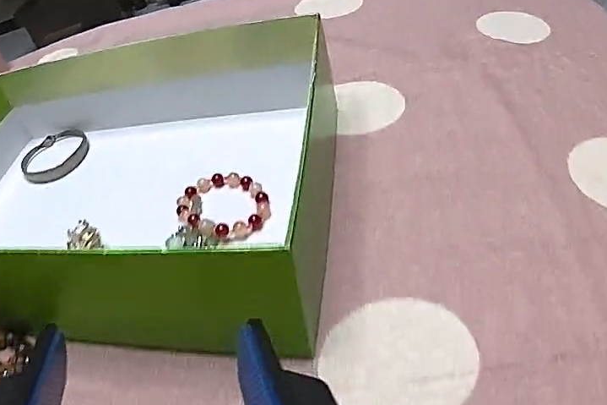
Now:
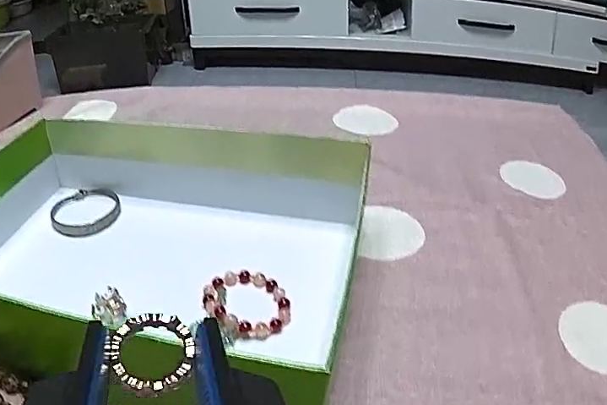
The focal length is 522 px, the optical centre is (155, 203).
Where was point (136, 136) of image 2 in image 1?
[92, 68]
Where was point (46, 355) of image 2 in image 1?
[26, 305]
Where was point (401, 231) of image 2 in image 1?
[379, 102]
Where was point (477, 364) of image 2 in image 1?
[485, 224]
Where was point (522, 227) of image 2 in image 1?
[511, 75]
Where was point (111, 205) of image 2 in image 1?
[78, 142]
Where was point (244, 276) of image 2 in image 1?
[217, 180]
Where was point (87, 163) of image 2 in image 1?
[50, 108]
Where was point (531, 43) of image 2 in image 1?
out of view
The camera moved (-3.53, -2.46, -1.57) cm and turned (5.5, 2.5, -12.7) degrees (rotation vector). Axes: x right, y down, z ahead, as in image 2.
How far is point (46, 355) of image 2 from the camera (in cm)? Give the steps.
Match in image 1: (26, 305)
Lens distortion: too large to triangulate
Estimated depth ≈ 26.5 cm
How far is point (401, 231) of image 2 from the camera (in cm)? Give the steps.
Match in image 1: (379, 102)
Lens distortion: too large to triangulate
Estimated depth ≈ 36.9 cm
